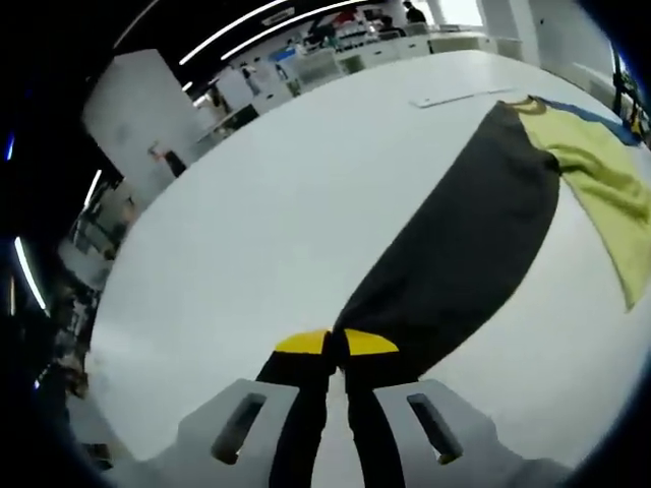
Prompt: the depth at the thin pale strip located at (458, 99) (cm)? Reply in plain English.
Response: From where the picture was taken, the thin pale strip located at (458, 99) is about 31.4 cm away.

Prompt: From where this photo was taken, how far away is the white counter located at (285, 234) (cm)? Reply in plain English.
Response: The white counter located at (285, 234) appears at a camera distance of 25.7 cm.

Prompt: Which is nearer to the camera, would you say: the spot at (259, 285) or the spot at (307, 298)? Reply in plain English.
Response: Of the spot at (259, 285) and the spot at (307, 298), the camera is closer to the spot at (307, 298).

